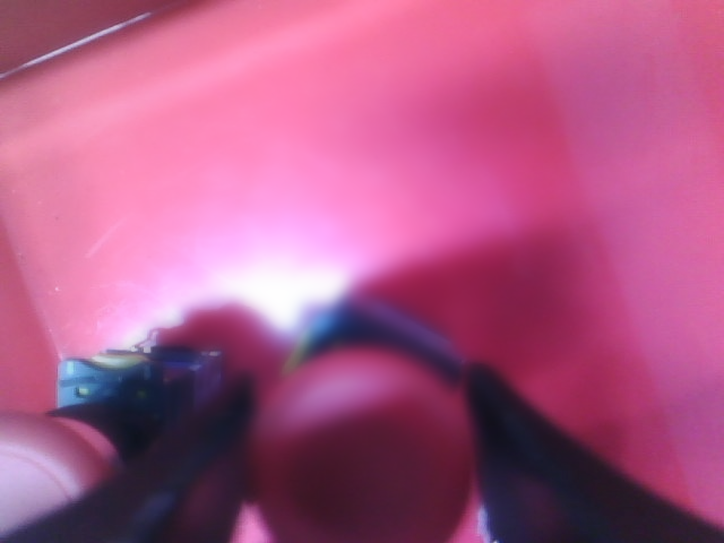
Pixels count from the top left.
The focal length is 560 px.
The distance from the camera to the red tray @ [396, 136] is 6.4 inches.
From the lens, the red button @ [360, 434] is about 3.5 inches away.
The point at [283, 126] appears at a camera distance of 6.5 inches.
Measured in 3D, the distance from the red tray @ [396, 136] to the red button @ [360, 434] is 3.9 inches.
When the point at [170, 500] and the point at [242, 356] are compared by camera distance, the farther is the point at [242, 356].
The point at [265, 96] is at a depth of 6.5 inches.
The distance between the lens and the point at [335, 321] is 6.0 inches.
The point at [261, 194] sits 6.5 inches from the camera.
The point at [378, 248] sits 6.5 inches from the camera.
